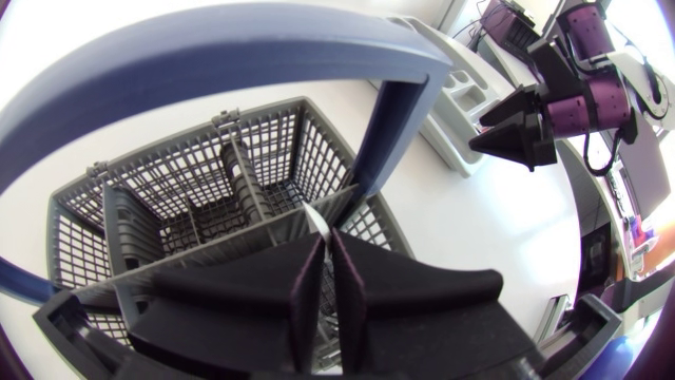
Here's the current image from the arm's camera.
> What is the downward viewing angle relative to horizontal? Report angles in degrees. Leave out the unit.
60
